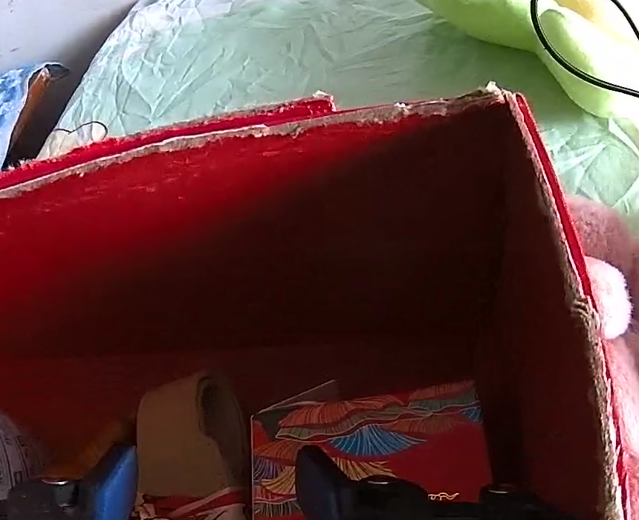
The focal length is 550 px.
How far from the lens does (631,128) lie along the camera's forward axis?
299 millimetres

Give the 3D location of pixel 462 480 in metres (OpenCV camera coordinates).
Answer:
(0.048, 0.069, 0.165)

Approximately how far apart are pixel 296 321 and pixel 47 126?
19.12 inches

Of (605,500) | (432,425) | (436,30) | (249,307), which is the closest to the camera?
(605,500)

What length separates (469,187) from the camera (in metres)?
0.169

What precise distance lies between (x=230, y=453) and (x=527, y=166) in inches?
5.70

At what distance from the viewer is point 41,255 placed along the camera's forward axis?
201mm

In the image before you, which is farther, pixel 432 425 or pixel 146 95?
pixel 146 95

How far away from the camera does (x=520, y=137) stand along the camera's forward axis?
134 millimetres

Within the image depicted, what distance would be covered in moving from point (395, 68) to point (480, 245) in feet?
0.732

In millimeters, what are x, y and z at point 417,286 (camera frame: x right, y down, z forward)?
(38, 9, 211)

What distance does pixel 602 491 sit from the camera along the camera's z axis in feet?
0.268

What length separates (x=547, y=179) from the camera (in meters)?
0.122

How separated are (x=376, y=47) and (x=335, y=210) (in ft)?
0.849

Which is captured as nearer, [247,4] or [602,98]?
[602,98]

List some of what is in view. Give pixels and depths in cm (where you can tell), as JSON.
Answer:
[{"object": "black cable", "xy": [627, 82]}, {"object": "red patterned packet", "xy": [367, 431], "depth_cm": 18.2}]

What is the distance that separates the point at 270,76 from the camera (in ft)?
1.304

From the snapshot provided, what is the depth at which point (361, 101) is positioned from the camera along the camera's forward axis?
0.358 m
